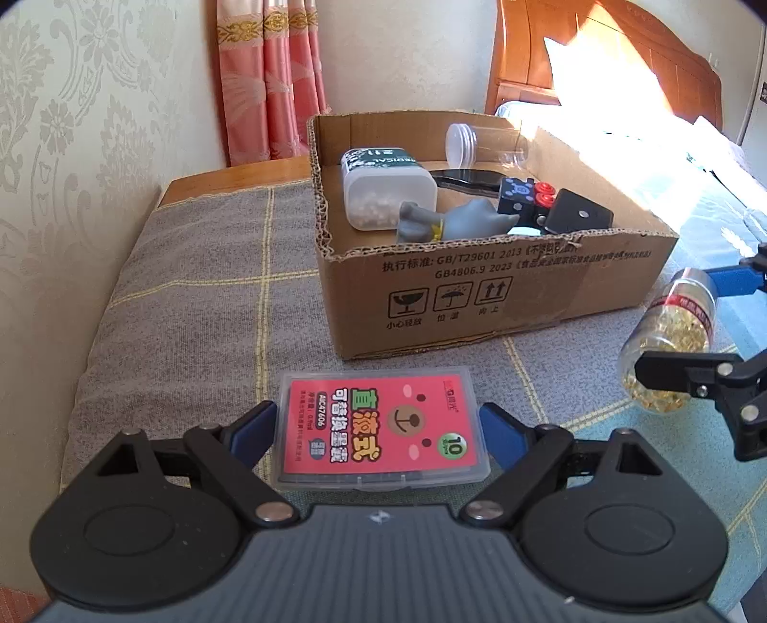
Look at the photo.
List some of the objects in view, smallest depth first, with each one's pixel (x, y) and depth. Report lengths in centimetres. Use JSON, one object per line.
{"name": "cardboard box", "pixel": [382, 297], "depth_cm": 17.0}
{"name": "gray animal figurine", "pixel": [478, 218], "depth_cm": 20.0}
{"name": "white plastic container", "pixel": [377, 181], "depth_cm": 22.7}
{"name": "black glossy object", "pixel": [570, 212], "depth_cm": 23.2}
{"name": "black glossy object", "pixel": [477, 182], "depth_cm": 31.2}
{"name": "clear plastic jar", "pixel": [467, 145], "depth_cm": 31.7}
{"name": "pink curtain", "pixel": [271, 77], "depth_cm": 62.2}
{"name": "white pillow", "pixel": [607, 94], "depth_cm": 98.9}

